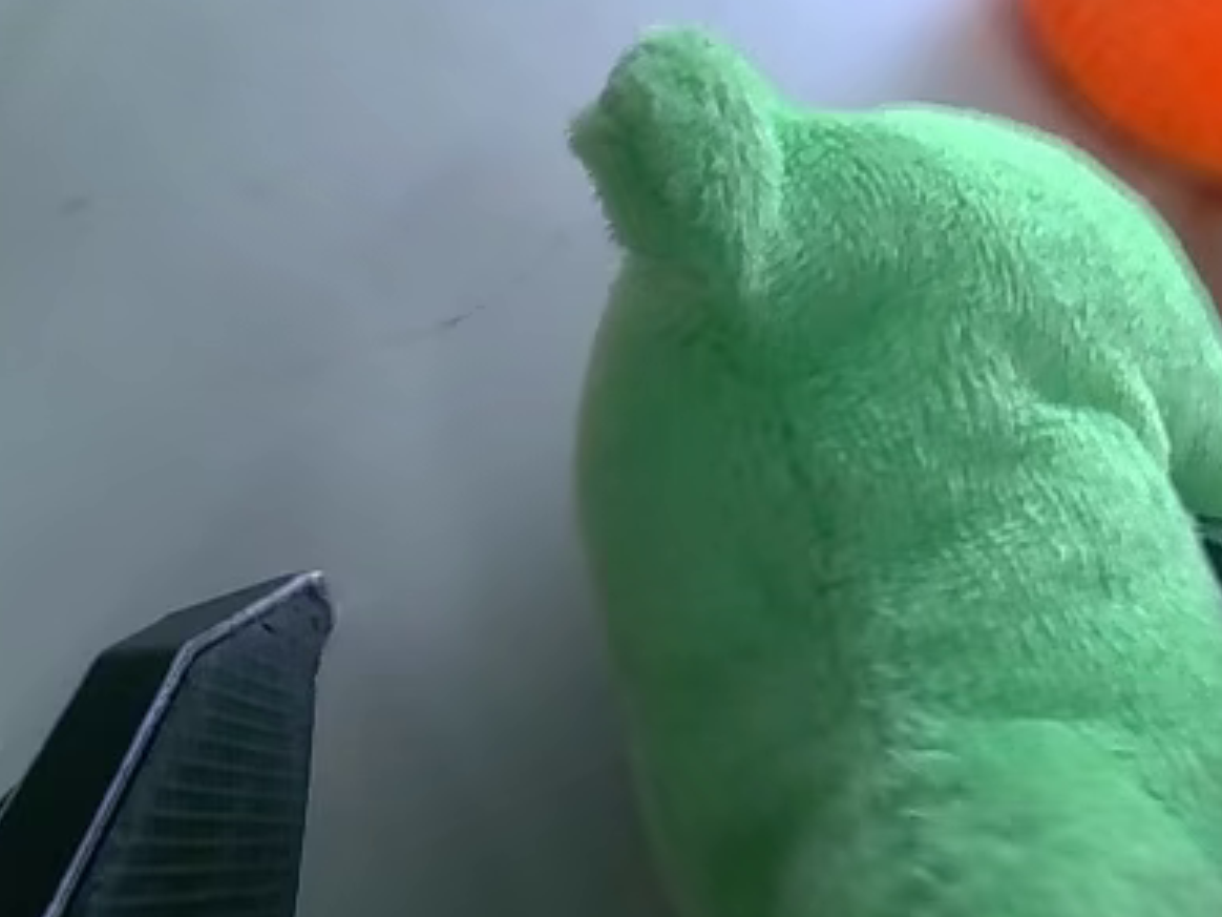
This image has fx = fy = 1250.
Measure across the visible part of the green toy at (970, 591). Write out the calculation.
Actual size ≈ 4.2 cm
Endpoints: (605, 624), (1213, 570)
Apparent size = √((1213 − 605)² + (624 − 570)²) = 610 px
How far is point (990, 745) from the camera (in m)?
0.070
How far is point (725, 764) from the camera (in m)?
0.082
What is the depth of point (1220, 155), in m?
0.168
